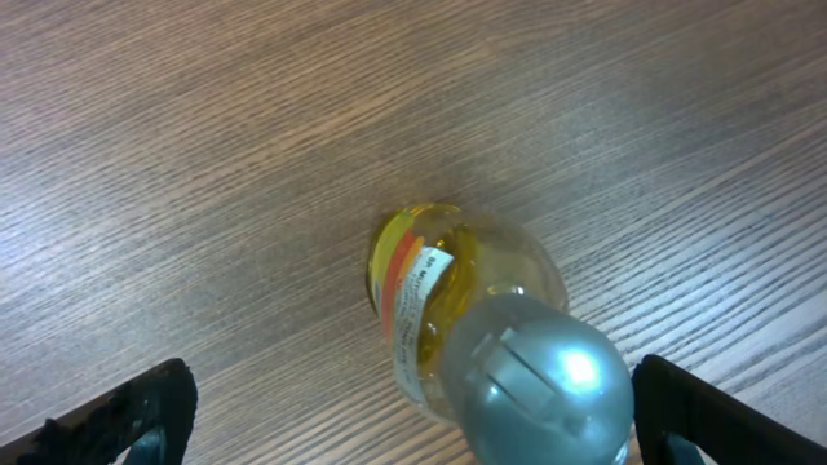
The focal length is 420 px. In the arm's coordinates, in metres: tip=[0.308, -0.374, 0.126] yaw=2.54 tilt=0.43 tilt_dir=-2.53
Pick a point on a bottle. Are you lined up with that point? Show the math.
Bottle: at (509, 370)
Going straight down, the gripper lands at: (408, 375)
Gap right in the image ~ 0.011 m
Gap up in the image ~ 0.014 m
Image right, in the arm's axes = (cos(yaw), sin(yaw)) = (cos(2.54), sin(2.54)) = (-0.824, 0.566)
Image up, in the arm's axes = (-sin(yaw), cos(yaw)) = (-0.566, -0.824)
Move = gap right * image right + gap up * image up = 0.011 * (-0.824, 0.566) + 0.014 * (-0.566, -0.824) = (-0.017, -0.005) m
New position = tip + move = (0.308, -0.374) + (-0.017, -0.005) = (0.291, -0.379) m
Length of the move = sqrt((-0.017)**2 + (-0.005)**2) = 0.018 m
Lined up (within 0.02 m)? 0.018 < 0.02, so yes
